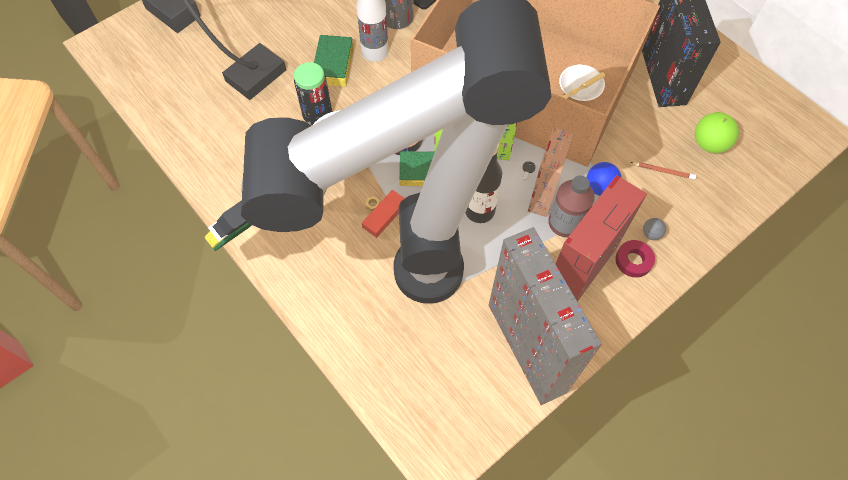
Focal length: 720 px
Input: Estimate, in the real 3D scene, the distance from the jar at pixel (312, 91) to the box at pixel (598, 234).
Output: roughly 62 cm
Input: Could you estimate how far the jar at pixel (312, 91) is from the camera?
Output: roughly 139 cm
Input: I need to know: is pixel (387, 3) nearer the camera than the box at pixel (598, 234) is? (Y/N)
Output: N
